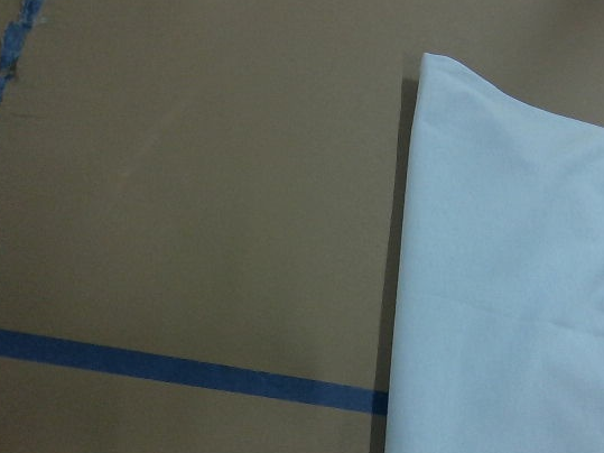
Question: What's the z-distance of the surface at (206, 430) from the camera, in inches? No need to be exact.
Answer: 8 inches

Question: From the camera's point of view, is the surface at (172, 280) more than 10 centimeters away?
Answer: yes

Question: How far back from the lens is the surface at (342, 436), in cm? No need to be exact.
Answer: 22 centimeters

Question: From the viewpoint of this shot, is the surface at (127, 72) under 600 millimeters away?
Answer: yes

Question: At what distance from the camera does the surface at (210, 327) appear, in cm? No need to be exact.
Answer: 22 centimeters

